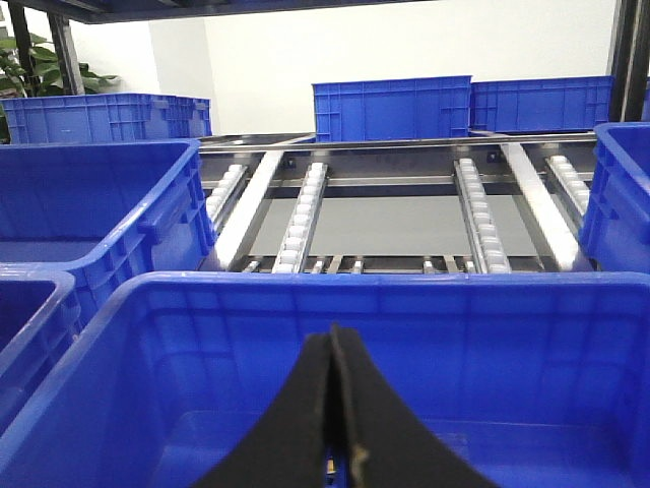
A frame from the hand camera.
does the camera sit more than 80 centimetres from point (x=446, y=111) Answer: Yep.
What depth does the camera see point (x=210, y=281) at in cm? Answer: Approximately 41.7 centimetres.
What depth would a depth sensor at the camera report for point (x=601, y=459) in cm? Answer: Approximately 42.6 centimetres.
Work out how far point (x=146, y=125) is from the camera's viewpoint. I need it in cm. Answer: Approximately 154.3 centimetres.
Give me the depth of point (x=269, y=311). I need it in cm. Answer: Approximately 42.3 centimetres.
